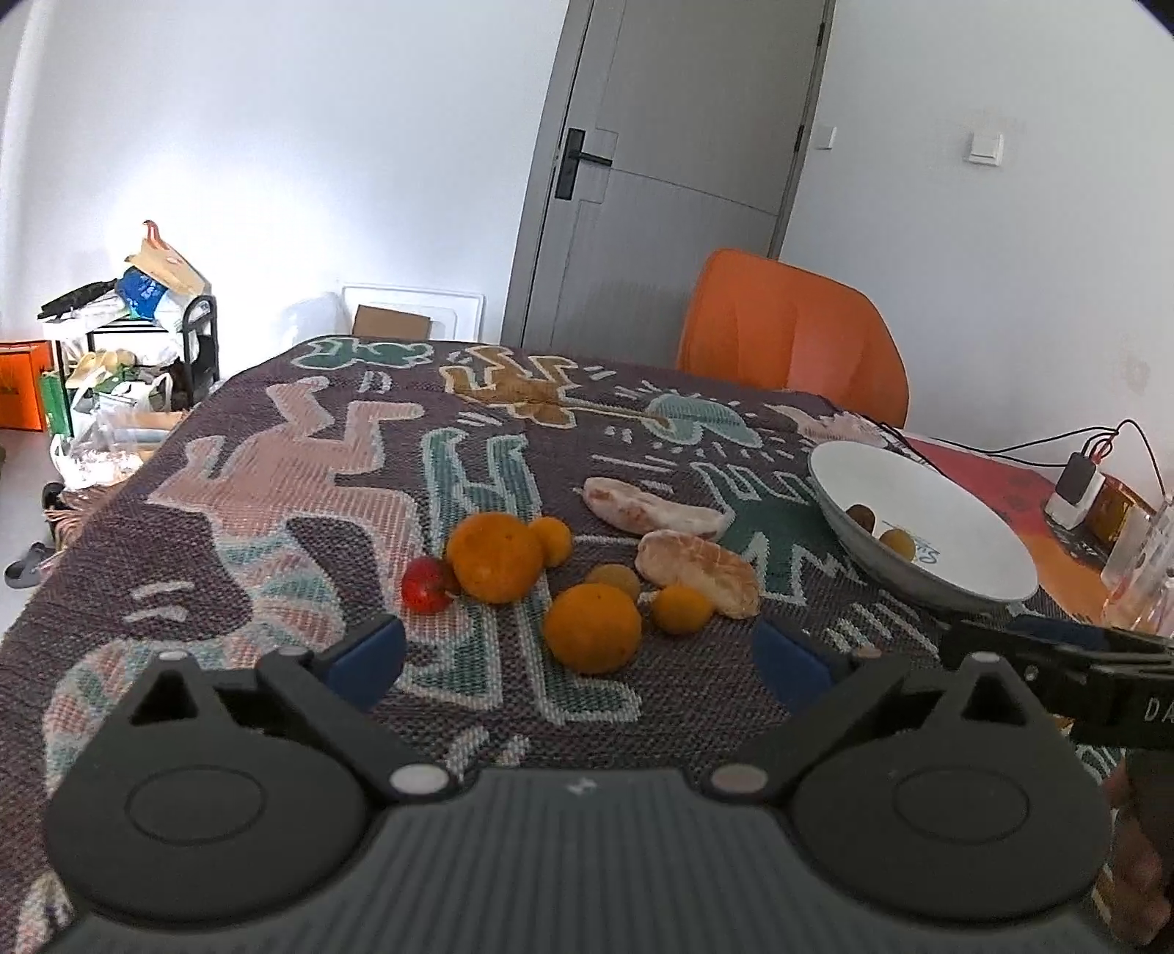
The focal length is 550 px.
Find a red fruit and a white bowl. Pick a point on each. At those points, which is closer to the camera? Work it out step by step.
Red fruit: at (430, 588), depth ~ 21.6 cm
White bowl: at (972, 564), depth ~ 34.2 cm
Compare the depths: 21.6 < 34.2
Closer to the camera: red fruit
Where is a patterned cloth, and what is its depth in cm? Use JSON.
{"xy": [279, 518], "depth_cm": 24.7}
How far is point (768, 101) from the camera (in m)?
1.41
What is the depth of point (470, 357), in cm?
50.4
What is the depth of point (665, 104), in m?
1.39
